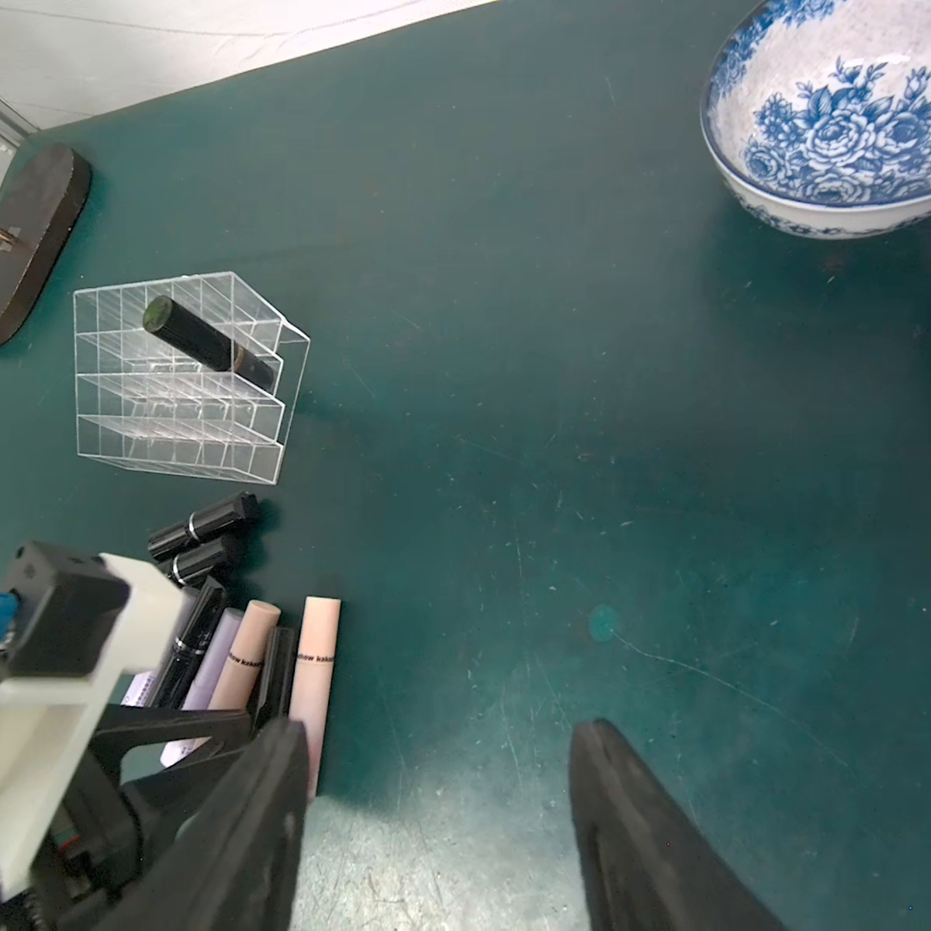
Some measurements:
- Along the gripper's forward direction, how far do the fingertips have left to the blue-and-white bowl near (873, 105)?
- 8.4 inches.
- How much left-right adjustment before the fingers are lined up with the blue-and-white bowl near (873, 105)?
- Right: 7.8 inches.
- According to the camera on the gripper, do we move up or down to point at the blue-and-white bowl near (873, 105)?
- Up.
